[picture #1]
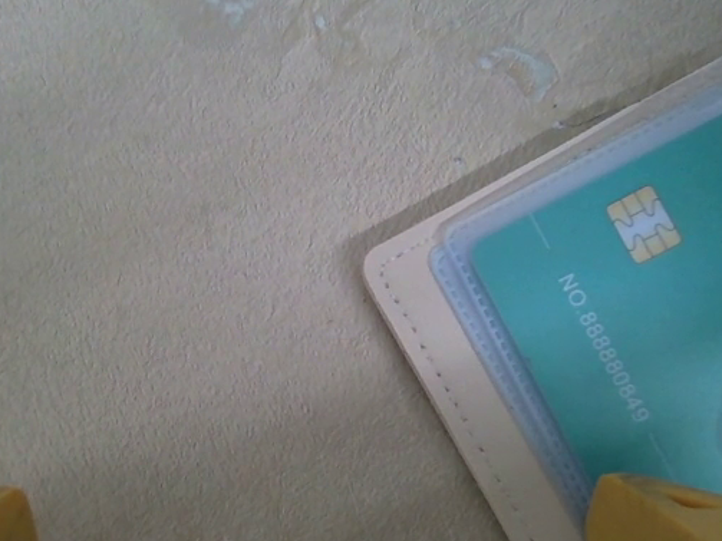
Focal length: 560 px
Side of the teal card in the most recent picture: right.
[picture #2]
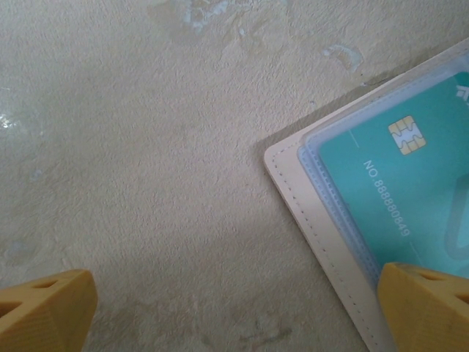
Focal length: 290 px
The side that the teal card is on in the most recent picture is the right.
